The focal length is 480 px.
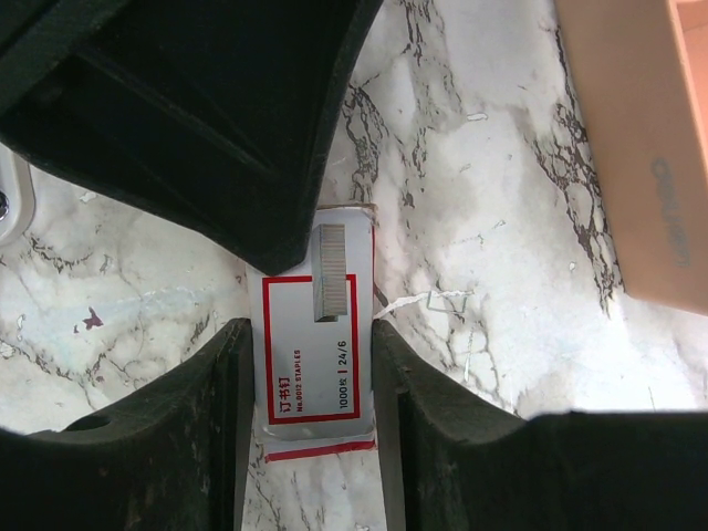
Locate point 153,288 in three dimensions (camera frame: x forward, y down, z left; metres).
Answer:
(0.147, 0.007, 0.063)

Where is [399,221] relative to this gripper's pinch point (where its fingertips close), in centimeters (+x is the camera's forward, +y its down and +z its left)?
(0.6, -3.4, -2.7)

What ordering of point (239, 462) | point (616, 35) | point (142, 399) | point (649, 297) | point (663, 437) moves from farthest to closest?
point (649, 297) → point (616, 35) → point (239, 462) → point (142, 399) → point (663, 437)

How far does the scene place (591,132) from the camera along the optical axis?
157 millimetres

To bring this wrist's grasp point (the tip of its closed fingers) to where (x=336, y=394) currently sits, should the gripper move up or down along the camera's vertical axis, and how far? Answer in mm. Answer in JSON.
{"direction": "down", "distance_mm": 18}

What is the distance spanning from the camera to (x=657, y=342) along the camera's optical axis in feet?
0.558

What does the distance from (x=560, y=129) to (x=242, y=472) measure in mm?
140

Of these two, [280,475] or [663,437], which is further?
[280,475]

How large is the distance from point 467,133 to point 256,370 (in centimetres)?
9.9

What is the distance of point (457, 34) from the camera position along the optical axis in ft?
0.498

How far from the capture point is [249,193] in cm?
10.6

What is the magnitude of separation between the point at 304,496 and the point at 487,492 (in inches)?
5.10

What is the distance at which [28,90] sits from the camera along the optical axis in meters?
0.068

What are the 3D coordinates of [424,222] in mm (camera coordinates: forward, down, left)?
(156, -14, -22)

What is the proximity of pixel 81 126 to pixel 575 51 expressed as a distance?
0.467 ft

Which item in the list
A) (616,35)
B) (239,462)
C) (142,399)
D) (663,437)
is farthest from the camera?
(616,35)

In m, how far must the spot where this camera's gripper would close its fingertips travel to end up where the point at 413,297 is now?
0.034

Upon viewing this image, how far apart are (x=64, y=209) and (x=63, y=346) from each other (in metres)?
0.043

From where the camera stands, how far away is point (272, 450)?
15.4cm

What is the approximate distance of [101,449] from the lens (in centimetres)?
4.5

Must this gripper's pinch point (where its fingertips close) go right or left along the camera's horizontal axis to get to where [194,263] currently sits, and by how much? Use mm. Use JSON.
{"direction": "left", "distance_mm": 37}

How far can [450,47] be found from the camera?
0.152m

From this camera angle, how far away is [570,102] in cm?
15.8

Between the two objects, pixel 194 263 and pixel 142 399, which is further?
pixel 194 263

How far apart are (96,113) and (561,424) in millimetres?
88

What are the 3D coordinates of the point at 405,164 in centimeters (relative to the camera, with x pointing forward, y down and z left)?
(15.3, -3.2, -1.6)

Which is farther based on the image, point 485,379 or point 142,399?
point 485,379
